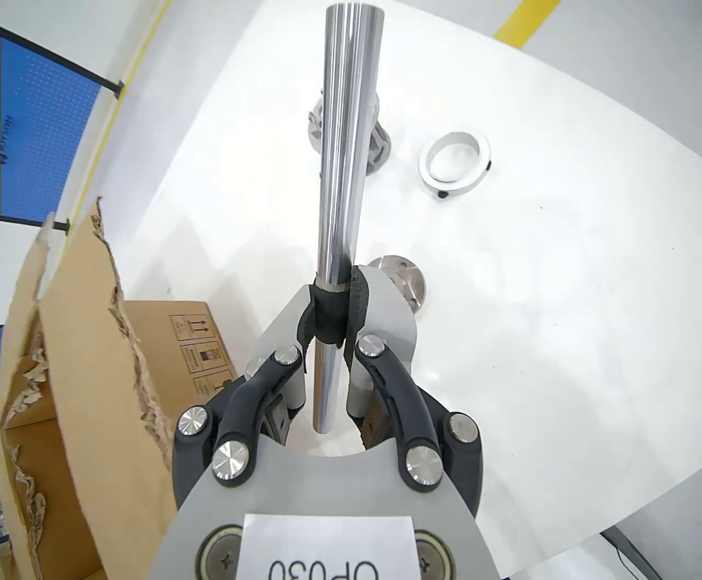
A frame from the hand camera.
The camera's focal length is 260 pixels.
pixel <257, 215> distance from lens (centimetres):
31
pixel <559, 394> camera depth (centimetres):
16
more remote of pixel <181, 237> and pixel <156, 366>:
pixel <181, 237>
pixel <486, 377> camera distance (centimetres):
19
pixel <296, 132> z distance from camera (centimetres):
29
